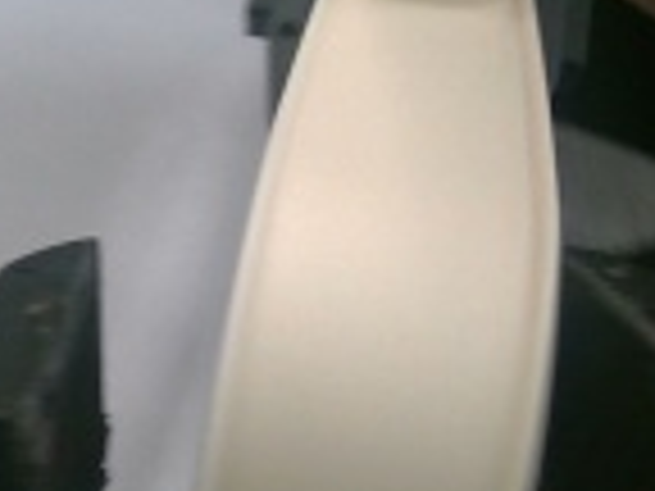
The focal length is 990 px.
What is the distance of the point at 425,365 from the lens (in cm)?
9.0

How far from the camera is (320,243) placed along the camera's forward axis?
0.093 metres

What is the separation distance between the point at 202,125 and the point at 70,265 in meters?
0.251

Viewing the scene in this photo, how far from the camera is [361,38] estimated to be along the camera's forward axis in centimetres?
11.0

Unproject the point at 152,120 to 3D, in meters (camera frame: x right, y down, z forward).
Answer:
(-0.061, -0.043, 0.343)

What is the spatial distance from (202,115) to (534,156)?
0.263 m

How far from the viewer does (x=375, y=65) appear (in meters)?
0.107

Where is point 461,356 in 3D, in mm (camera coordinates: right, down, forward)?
(12, 10, 90)

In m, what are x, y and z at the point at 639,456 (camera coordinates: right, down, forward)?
(0.026, 0.018, 0.086)

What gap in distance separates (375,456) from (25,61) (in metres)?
0.291

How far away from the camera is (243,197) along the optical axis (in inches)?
12.94

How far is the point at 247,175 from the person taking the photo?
339 mm

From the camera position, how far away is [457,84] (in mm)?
107

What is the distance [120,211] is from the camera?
305mm

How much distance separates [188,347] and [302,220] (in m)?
0.184

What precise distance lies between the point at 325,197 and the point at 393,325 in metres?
0.014

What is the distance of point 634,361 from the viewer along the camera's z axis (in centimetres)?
8.8
